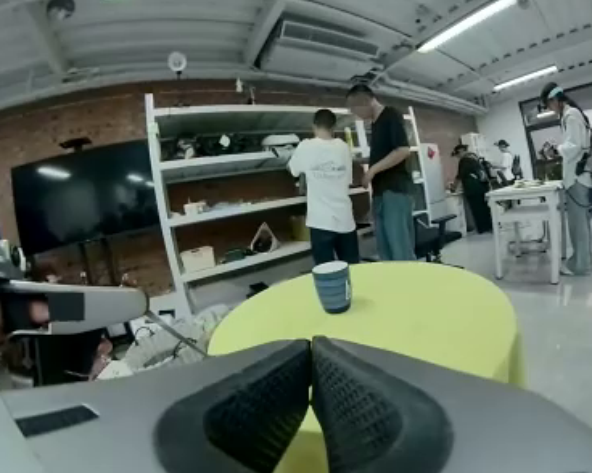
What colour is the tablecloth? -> The tablecloth is yellow.
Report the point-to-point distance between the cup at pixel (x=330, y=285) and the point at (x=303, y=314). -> 0.16 metres
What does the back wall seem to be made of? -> The back wall seems to be made of brick.
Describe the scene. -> A dark gripper points towards a round table with a single cup on it, in a large indoor workspace. Behind the table, two people stand facing a white shelving unit that holds assorted items, with a large dark screen to the left. More people are on the right, near a white table.
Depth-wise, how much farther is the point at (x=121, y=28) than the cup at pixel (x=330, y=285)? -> 1.40 metres
